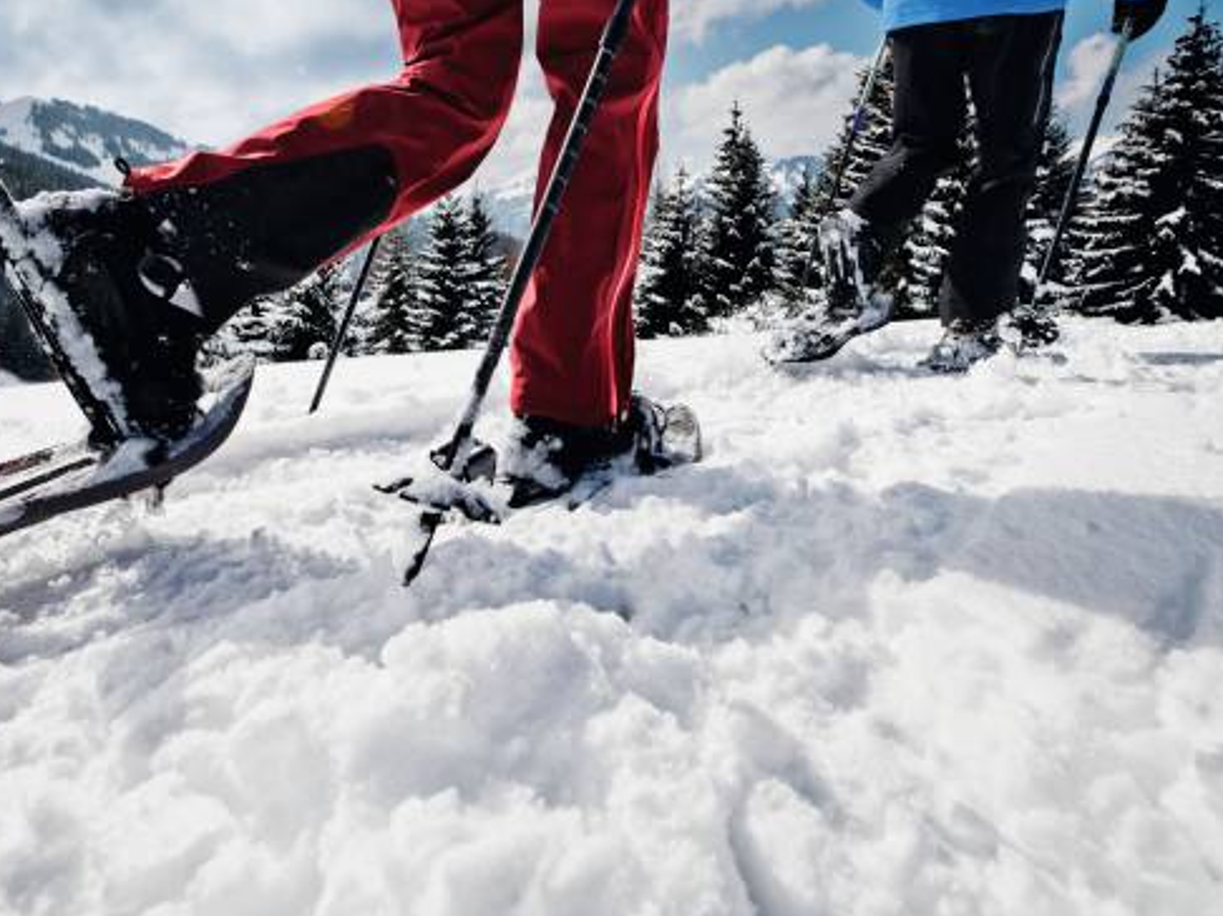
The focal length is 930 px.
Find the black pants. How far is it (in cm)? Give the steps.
Pixel: (1000, 147)
Edges: (952, 320), (980, 18)
Size in pixels = sqrt((980 - 952)**2 + (320 - 18)**2) = 303 px
Actual size ~ 72.3 cm
Distance = focal length * actual size / size in pixels = 930 * 72.3 / 303 = 221.9 cm
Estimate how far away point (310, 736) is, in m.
0.869
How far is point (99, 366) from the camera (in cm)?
117.7
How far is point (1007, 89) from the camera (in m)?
2.106
